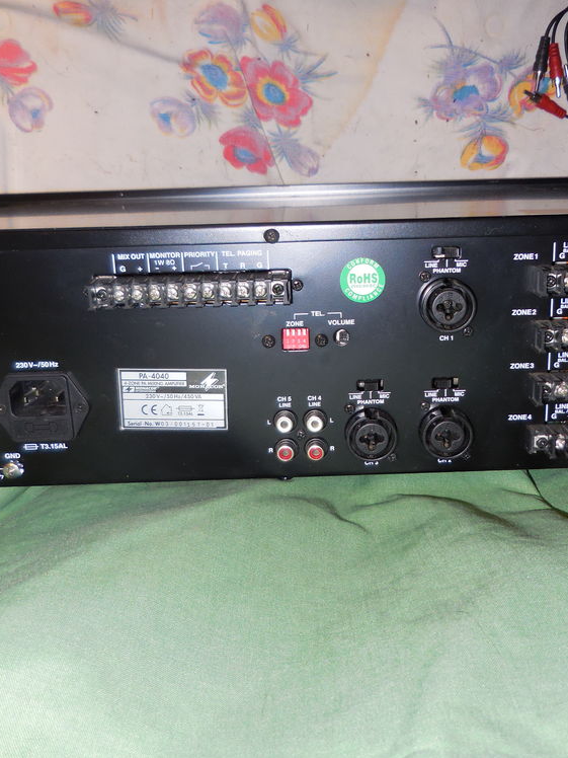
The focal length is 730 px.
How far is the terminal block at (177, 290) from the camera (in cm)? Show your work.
Opposite edges: (86, 292), (292, 287)
Actual size ≈ 9.1 cm
Apparent size = √((292 - 86)² + (292 - 287)²) = 206 px
Distance = focal length × actual size / apparent size = 730 × 9.1 / 206 = 32.2 cm
